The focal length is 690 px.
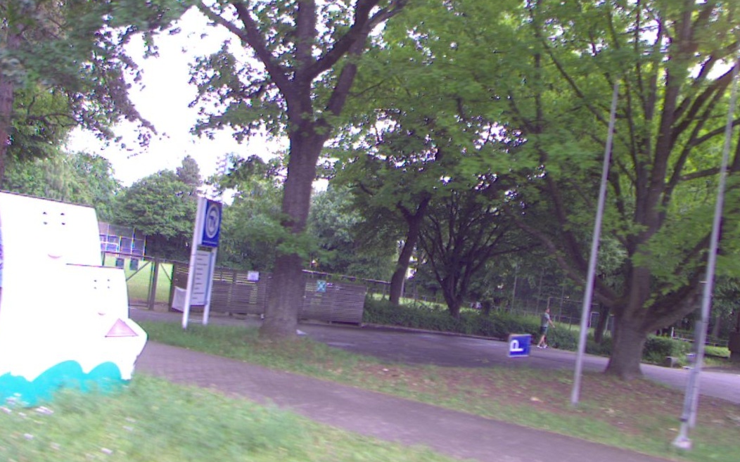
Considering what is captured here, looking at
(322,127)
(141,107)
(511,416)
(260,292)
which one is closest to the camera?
(511,416)

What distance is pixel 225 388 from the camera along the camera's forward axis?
30.8 ft

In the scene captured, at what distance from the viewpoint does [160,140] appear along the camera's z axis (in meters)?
24.2

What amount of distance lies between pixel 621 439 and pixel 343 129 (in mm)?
7427

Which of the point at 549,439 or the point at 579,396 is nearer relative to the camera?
the point at 549,439

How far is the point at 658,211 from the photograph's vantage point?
15.4 meters

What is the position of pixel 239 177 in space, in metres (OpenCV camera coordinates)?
(-4.24, -1.65, 22.71)

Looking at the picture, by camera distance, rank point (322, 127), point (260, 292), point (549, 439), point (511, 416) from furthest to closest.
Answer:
point (260, 292), point (322, 127), point (511, 416), point (549, 439)

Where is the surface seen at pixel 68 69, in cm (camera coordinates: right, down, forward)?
(-404, -206, 948)

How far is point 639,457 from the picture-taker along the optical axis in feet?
28.4

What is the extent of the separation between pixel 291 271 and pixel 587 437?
7250mm

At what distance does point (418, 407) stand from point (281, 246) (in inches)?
185

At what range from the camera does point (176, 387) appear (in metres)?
8.60

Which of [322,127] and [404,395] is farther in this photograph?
[322,127]

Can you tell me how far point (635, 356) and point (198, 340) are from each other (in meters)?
10.2

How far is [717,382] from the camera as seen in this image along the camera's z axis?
22.5m

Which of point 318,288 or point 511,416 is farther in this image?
point 318,288

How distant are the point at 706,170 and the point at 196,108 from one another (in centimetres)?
1648

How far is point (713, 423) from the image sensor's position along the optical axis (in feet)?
40.4

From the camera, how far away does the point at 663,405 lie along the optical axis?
44.3ft

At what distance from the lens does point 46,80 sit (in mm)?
9603

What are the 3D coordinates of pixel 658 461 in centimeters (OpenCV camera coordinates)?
(366, 282, 862)

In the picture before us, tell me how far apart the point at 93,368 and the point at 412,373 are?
25.2 ft
